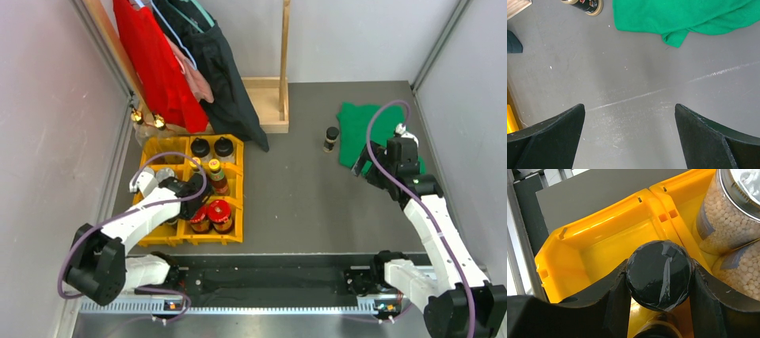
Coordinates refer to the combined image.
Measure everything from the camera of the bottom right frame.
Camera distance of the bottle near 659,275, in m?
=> 0.110 m from the camera.
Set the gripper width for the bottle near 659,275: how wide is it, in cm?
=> Somewhere near 3.9 cm.
